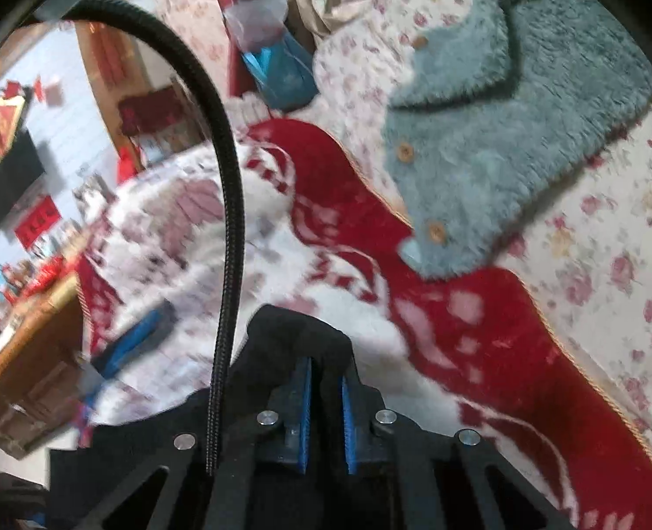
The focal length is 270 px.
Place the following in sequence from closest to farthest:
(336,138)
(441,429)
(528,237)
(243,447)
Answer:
(243,447)
(441,429)
(528,237)
(336,138)

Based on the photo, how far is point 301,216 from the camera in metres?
0.398

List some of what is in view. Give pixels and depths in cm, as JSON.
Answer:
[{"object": "pants", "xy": [299, 336], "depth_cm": 14.5}]

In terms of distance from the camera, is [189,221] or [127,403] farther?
[189,221]

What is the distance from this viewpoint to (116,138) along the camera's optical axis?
3.581 ft

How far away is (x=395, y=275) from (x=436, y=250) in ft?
0.186

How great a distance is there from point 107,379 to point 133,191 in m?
0.390

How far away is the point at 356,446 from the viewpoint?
64 mm

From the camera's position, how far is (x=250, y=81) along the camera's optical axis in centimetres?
74.5

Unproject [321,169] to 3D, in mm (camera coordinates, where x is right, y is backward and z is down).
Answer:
(-6, -408, -151)

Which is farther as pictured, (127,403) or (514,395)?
(127,403)

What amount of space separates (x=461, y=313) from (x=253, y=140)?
17.86 inches

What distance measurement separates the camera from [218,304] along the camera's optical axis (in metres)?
0.262

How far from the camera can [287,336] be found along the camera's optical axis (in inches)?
5.81

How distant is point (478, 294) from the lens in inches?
7.53

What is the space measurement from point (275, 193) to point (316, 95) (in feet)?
2.115

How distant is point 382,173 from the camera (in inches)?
15.06

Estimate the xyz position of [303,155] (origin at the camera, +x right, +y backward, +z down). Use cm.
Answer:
(-3.5, -41.0, -17.8)
